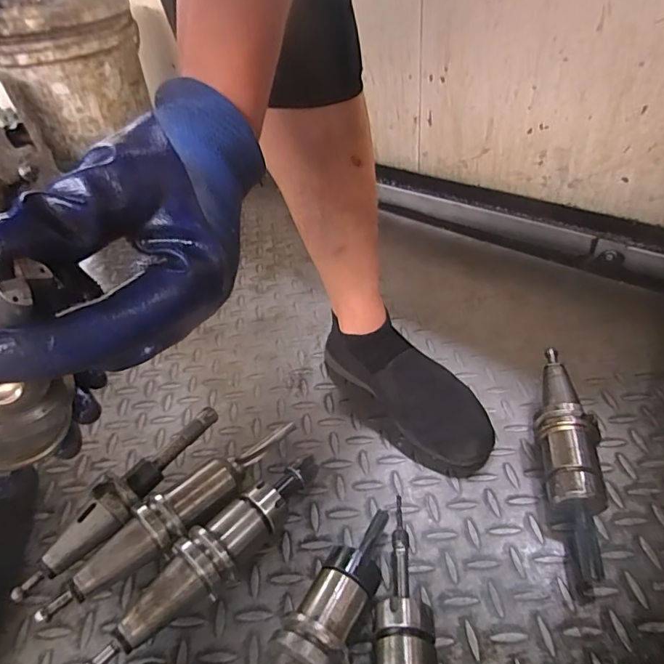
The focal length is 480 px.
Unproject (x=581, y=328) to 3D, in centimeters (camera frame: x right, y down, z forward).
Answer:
(33.8, -0.4, 66.0)

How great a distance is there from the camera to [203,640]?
0.400 meters

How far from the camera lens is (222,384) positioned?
2.087 feet

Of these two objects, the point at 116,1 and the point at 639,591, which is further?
the point at 116,1

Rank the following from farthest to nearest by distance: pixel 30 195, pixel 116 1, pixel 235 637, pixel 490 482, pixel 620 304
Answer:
pixel 116 1 > pixel 620 304 > pixel 490 482 > pixel 235 637 > pixel 30 195

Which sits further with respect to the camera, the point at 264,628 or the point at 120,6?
the point at 120,6

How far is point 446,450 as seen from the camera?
50.3cm

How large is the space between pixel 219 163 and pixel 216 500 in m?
0.351

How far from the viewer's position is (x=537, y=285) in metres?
0.738

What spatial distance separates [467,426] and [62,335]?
41.9 cm

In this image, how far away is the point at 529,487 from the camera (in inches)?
19.27

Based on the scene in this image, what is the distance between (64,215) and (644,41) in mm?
691

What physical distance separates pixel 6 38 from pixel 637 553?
1179mm

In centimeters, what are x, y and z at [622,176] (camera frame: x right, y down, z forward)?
(40.1, -21.3, 67.9)

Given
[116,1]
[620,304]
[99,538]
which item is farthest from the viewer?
[116,1]

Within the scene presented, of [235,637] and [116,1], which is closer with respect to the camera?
[235,637]

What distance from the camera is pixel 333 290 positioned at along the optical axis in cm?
54.7

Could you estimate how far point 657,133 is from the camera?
2.048ft

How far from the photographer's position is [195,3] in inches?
9.54

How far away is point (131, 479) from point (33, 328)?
1.180ft

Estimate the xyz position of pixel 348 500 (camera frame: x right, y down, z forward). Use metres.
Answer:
(0.017, 0.175, 0.494)

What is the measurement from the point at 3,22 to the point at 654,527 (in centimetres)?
118.2

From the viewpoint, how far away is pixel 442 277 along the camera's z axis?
2.575 ft
